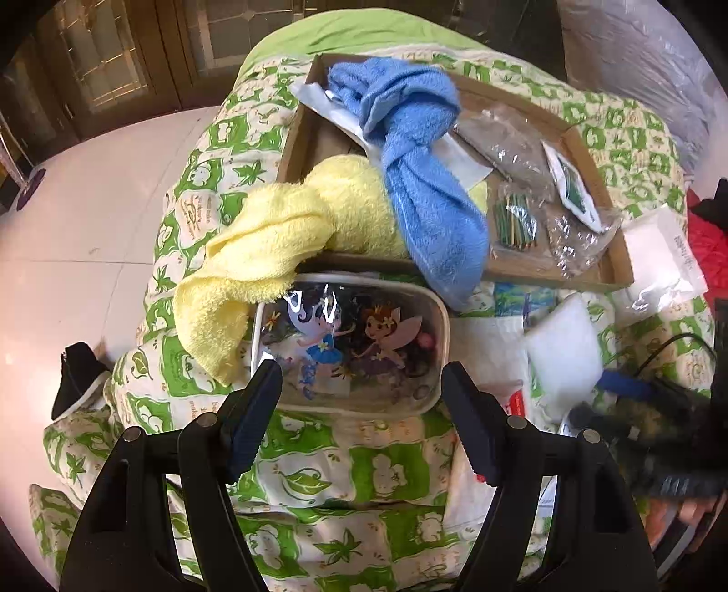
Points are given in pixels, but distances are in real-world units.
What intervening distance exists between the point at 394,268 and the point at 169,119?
1346mm

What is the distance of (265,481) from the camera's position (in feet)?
0.370

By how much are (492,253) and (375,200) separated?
0.109 metres

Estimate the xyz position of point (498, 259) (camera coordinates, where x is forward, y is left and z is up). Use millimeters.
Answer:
(184, -100, 28)

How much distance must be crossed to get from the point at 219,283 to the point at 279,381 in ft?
0.154

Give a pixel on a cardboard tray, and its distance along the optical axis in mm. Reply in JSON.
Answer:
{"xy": [560, 278], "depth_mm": 174}

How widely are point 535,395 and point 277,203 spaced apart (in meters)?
0.201

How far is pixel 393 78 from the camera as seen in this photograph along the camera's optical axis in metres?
0.111

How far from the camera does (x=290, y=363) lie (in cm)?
12.4

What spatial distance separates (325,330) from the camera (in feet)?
0.431

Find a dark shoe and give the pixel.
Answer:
[77,378]

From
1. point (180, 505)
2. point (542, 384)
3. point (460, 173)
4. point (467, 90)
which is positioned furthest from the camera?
point (467, 90)

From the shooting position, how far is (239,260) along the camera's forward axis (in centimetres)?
10.4

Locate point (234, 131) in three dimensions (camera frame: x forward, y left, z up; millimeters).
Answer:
(202, 113, 149)

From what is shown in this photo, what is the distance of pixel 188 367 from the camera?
0.405 feet

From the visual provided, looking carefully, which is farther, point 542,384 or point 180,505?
point 542,384

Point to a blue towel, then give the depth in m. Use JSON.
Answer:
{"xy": [419, 173], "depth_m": 0.127}

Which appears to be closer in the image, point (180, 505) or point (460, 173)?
point (180, 505)

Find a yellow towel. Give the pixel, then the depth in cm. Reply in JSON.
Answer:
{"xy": [273, 237], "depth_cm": 10.2}

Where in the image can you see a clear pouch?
[355, 346]

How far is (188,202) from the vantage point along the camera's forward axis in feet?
0.532

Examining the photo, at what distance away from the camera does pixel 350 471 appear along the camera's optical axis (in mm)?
129
